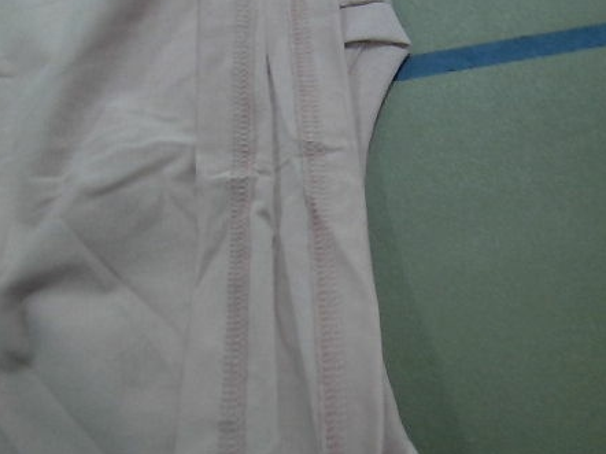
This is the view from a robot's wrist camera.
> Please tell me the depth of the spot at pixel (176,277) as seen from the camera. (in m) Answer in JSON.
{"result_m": 0.222}
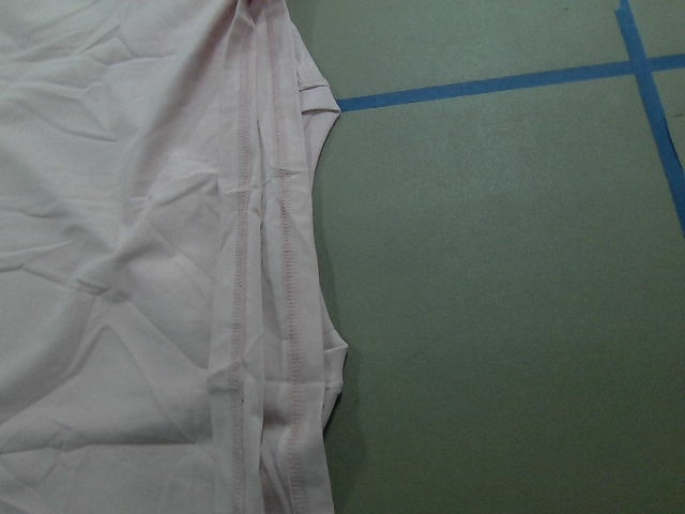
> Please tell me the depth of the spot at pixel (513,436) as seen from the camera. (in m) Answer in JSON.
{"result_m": 0.240}
